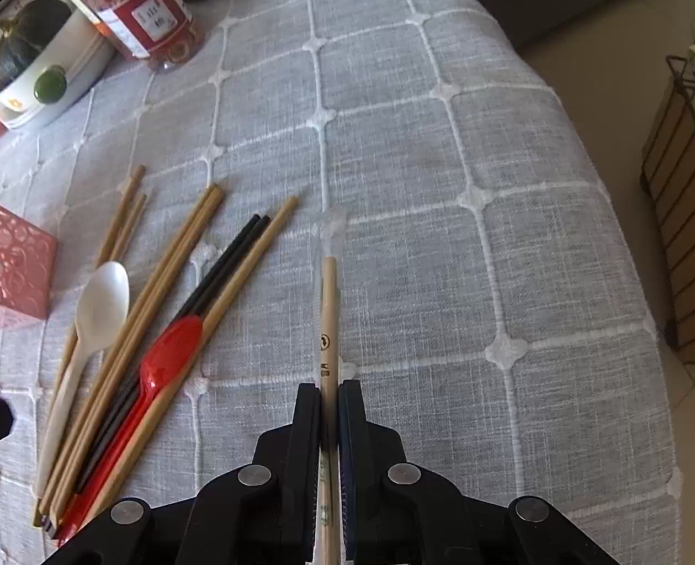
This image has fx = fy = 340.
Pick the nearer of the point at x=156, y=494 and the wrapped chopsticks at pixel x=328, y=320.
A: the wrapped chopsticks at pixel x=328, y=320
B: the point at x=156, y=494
A
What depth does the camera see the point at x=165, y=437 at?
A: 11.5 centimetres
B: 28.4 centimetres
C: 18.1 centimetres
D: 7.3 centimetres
C
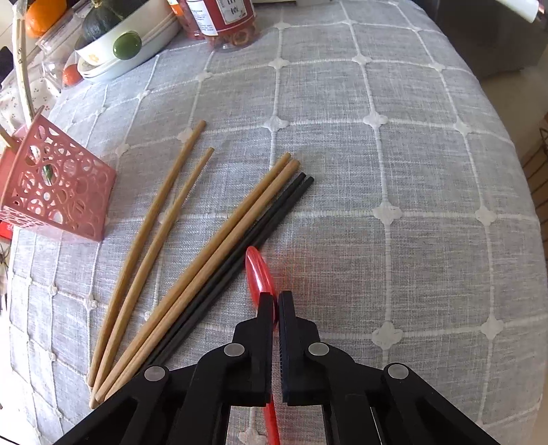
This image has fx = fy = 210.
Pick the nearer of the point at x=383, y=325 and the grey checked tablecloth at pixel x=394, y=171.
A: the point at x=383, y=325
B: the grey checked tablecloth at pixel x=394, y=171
A
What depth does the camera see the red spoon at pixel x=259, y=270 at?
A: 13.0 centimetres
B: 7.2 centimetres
A
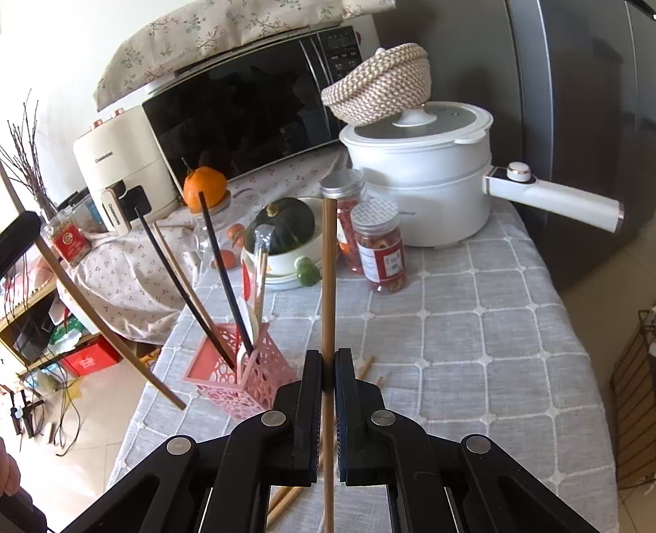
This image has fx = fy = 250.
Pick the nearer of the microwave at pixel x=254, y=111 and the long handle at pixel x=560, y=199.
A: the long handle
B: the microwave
A
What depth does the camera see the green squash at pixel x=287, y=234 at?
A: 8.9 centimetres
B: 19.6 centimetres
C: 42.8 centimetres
C
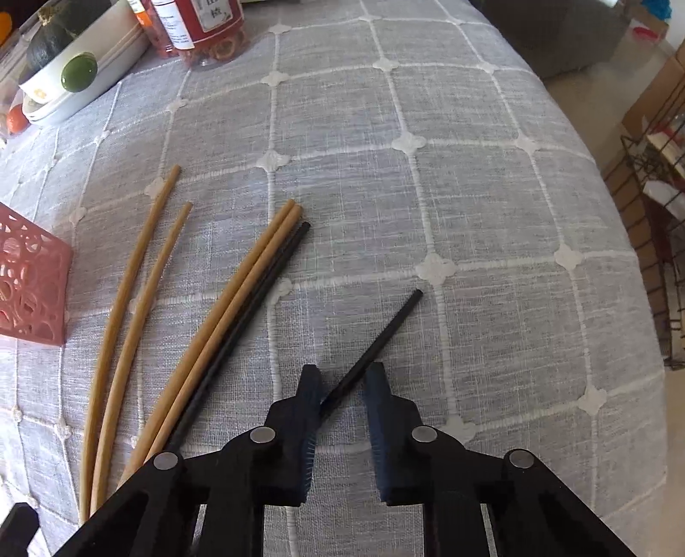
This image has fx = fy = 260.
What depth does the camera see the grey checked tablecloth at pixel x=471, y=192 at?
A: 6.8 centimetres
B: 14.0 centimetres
B
